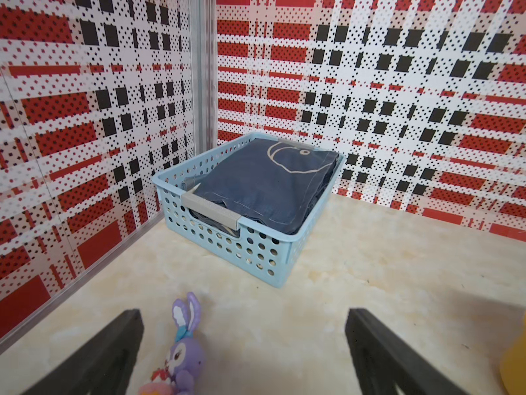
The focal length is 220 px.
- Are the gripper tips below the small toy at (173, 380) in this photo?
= no
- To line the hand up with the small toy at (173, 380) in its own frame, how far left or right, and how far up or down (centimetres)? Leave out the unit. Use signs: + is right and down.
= -5.0, 9.5
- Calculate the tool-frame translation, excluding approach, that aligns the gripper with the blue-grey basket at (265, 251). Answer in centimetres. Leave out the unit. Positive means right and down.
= 2.5, 7.3
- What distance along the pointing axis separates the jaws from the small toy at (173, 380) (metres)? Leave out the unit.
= 0.023
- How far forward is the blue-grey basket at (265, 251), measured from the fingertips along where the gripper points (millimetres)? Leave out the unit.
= 128
